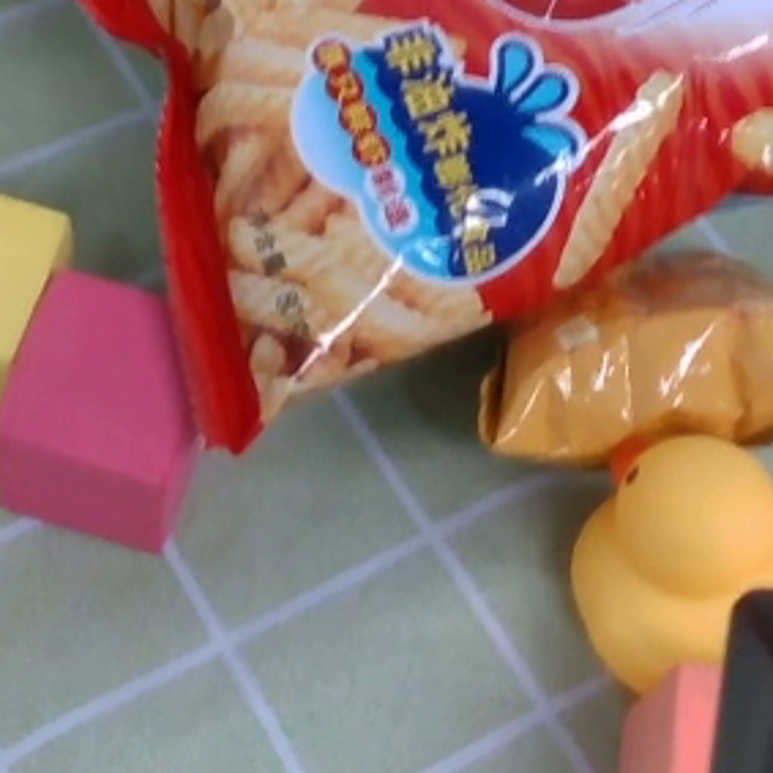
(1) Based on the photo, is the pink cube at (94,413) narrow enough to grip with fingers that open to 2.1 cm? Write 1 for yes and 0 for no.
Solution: 0
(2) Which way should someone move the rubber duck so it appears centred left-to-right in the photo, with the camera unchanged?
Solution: left
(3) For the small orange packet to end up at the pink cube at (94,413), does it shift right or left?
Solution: left
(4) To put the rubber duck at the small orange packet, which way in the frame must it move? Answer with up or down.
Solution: up
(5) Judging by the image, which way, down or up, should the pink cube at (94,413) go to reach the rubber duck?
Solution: down
